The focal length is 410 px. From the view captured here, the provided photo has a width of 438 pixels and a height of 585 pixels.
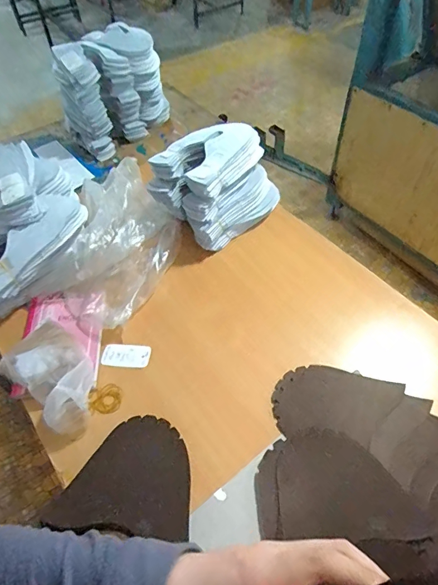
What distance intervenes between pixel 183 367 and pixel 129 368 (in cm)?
11.1

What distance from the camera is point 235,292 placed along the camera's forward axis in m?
0.935

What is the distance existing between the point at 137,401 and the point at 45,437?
178mm

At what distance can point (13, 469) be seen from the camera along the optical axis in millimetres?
1419

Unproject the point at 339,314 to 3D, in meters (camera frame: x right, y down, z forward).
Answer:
(0.291, 0.053, 0.983)

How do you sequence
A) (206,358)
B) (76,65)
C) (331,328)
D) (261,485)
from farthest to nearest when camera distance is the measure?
1. (76,65)
2. (331,328)
3. (206,358)
4. (261,485)

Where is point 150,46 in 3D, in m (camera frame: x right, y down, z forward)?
(-0.204, -0.729, 1.201)

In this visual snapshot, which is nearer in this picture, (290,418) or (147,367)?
(290,418)

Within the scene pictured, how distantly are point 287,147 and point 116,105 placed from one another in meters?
1.424

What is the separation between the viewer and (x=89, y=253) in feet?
2.973

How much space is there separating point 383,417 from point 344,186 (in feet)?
4.393

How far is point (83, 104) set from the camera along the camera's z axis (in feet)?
3.733

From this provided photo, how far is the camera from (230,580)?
0.243 meters

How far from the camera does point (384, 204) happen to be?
1.758 meters

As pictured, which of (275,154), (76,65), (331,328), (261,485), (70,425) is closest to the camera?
(261,485)

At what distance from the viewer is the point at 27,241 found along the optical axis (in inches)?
33.95

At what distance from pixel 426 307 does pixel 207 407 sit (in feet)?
4.245

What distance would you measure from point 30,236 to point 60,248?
0.065 m

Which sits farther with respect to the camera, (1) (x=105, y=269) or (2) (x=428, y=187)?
(2) (x=428, y=187)

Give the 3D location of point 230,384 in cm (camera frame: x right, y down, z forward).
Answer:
(2.4, 19.4, 85.4)

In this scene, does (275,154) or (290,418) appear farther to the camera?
(275,154)

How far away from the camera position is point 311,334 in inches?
37.15

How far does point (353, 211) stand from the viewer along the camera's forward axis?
1.898 m
